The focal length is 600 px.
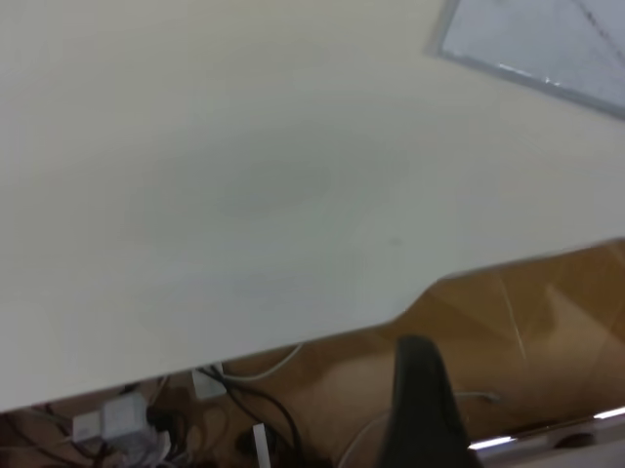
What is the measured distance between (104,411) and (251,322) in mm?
759

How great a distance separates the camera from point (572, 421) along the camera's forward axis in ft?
3.896

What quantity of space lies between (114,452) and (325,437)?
0.415 meters

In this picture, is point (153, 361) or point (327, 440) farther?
point (327, 440)

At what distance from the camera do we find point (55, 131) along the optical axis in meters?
0.484

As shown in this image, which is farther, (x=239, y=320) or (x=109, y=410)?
(x=109, y=410)

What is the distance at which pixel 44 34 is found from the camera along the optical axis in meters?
0.505

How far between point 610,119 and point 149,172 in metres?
0.368

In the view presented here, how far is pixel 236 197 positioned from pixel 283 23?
0.515 feet

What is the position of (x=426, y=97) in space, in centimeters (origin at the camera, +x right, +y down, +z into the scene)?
(8.7, -11.7, 48.7)

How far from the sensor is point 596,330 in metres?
1.256

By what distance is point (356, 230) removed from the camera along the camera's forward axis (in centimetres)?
46.1

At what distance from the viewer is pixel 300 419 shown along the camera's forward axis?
120.7 centimetres

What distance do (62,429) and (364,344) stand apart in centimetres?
62.8

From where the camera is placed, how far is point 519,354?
124.2cm

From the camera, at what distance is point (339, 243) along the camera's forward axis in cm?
45.9

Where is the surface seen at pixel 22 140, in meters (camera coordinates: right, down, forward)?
(-0.236, -0.080, 0.482)

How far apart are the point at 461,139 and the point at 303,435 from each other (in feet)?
2.866

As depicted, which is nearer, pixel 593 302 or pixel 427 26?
pixel 427 26

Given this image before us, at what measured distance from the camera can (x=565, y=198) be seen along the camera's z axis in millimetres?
465

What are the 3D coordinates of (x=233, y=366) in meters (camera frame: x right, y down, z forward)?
(-0.175, 0.257, 1.230)
